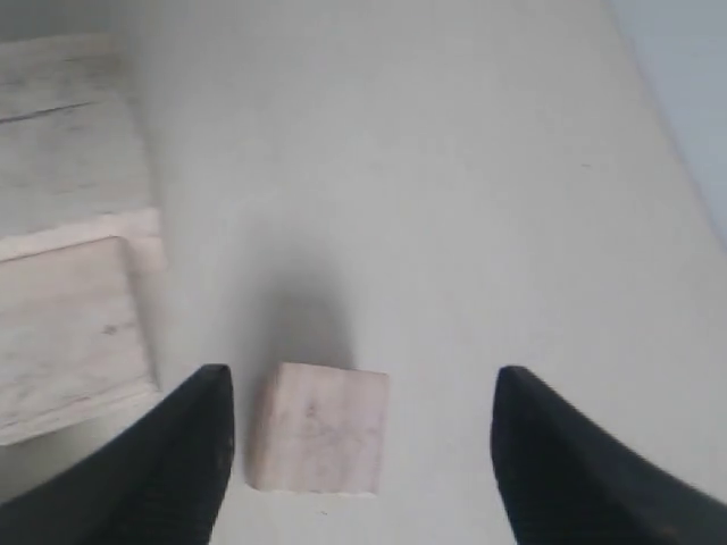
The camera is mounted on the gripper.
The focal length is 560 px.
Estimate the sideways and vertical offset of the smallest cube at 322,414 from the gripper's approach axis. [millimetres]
17mm to the left, then 70mm down
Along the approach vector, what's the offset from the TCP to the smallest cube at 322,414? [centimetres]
9cm
